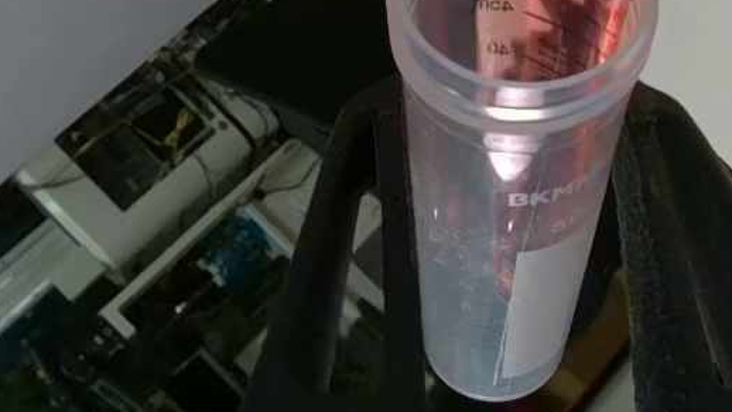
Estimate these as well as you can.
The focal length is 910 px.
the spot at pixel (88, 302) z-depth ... 3.20 m
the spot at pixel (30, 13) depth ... 0.56 m
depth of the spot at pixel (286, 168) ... 3.00 m
